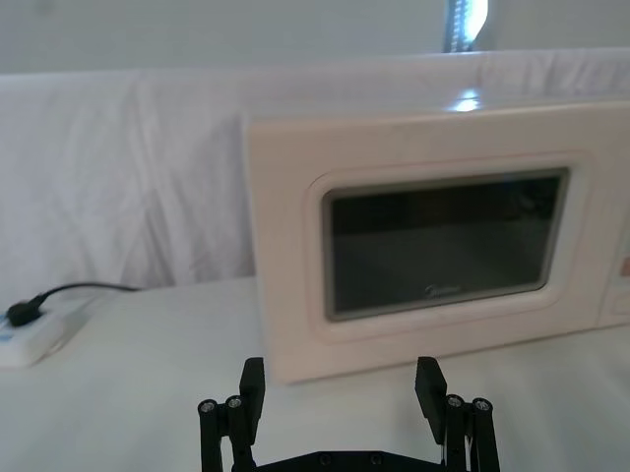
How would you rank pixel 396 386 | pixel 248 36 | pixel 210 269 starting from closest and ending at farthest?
pixel 396 386 < pixel 210 269 < pixel 248 36

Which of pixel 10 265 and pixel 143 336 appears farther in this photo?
pixel 10 265

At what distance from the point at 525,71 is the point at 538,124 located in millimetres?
413

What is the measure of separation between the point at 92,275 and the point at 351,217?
48.9 centimetres

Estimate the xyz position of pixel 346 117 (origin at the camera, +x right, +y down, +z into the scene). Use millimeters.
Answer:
(21, -87, 286)

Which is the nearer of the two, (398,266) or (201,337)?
(398,266)

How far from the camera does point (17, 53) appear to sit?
0.658 metres

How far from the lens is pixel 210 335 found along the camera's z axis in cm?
46.0

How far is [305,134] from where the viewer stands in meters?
0.278

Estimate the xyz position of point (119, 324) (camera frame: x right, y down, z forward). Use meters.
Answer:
(-0.251, 0.112, 0.489)

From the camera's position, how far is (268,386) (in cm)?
37.7

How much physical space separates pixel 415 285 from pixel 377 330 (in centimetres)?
5.5

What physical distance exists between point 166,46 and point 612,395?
832 mm

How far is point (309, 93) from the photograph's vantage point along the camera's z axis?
58.3 cm

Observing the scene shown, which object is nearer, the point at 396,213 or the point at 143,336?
the point at 396,213

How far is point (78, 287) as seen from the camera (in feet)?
1.858

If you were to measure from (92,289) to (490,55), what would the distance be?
736 mm

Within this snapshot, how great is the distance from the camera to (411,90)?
0.613 metres

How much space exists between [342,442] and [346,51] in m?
0.735

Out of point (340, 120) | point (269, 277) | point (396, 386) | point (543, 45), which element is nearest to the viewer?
point (340, 120)

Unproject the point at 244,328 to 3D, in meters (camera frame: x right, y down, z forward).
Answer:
(-0.089, 0.112, 0.469)

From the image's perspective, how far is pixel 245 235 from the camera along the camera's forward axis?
63.5cm

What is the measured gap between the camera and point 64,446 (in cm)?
32.5
